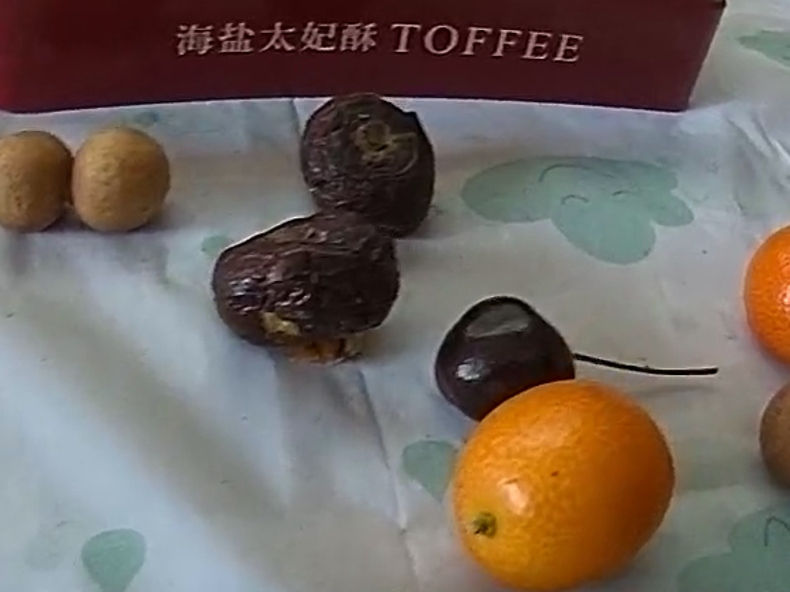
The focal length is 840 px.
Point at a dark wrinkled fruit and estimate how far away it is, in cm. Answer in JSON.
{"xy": [363, 156], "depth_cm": 19.2}
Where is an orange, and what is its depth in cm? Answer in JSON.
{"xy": [560, 487], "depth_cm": 13.0}
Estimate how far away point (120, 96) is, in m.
0.23
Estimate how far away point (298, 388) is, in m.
0.17
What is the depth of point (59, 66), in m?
0.21
